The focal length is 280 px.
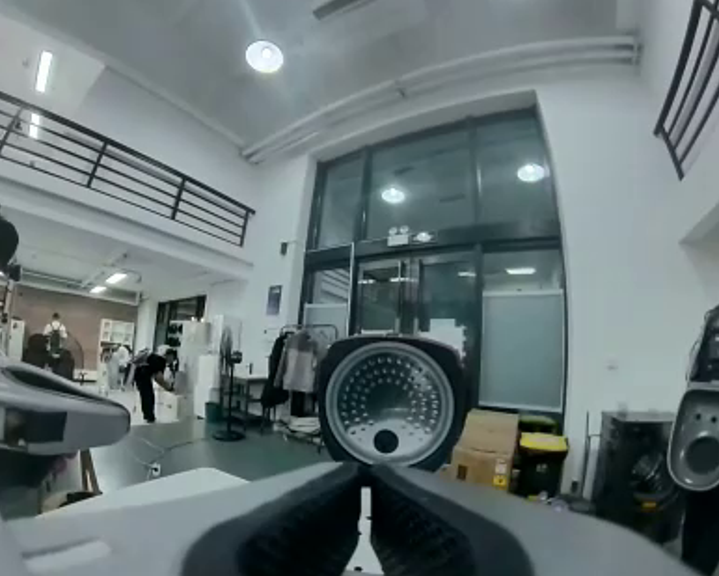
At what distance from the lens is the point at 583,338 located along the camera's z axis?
6.827 feet

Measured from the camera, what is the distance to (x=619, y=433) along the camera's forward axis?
126.0 centimetres

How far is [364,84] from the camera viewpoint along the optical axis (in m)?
3.67

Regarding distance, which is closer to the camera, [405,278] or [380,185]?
[405,278]

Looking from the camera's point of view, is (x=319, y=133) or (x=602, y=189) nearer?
(x=602, y=189)

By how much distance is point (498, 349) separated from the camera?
2.73 metres

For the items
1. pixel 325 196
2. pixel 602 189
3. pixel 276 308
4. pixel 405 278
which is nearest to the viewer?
pixel 602 189

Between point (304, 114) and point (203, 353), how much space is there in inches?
165.64

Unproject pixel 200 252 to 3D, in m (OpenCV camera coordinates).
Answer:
(-2.337, -0.565, 3.879)

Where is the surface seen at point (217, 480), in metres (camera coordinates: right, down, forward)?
(-0.445, 0.571, 0.687)

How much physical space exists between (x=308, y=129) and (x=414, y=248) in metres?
2.73

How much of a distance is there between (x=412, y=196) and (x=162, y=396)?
18.806 feet

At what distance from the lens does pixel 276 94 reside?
12.683 ft

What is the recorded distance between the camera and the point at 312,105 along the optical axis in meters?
4.08

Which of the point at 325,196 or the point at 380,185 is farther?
the point at 325,196

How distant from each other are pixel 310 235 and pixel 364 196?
106.4 centimetres

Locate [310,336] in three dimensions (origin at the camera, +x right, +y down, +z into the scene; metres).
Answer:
(-0.653, 0.630, 3.628)

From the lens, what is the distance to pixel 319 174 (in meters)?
4.81

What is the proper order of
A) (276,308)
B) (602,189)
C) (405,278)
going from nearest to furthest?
(602,189)
(405,278)
(276,308)

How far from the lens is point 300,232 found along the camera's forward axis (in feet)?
14.30

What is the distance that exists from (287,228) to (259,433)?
3.07 m

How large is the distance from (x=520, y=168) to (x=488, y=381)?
8.444 ft

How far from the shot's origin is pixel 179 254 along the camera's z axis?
361.2 centimetres
